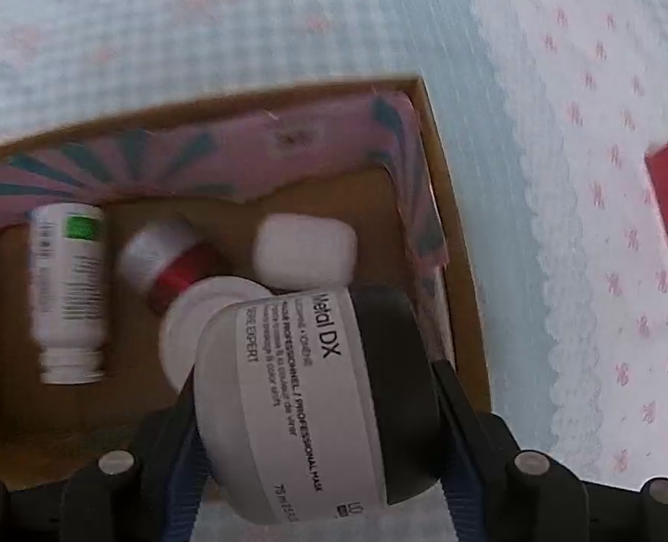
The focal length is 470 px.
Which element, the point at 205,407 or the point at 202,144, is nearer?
the point at 205,407

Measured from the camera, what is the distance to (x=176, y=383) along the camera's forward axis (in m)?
0.22

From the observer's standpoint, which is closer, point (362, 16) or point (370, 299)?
point (370, 299)

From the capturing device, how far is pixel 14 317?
0.874 ft

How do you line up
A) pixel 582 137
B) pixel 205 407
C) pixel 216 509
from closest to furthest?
pixel 205 407
pixel 216 509
pixel 582 137

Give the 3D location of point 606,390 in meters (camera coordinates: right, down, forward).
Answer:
(0.174, 0.077, 0.258)

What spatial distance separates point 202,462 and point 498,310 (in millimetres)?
217

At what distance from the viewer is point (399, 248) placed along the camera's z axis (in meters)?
0.27

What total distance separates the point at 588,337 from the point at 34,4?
1.665ft

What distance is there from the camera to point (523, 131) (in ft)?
0.93

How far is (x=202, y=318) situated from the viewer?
0.22 m

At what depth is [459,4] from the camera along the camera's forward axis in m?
0.29

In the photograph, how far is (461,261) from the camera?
0.18 m

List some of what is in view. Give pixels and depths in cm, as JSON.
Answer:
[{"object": "black lid", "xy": [399, 394], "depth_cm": 8.6}, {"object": "white bottle", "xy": [69, 289], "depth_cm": 23.1}, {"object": "white container", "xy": [308, 251], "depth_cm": 25.7}]

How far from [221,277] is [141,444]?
0.540ft

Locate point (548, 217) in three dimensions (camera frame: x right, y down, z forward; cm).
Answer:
(13.6, -3.3, 27.5)

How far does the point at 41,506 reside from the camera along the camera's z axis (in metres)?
0.07

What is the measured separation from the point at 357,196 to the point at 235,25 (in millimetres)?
154
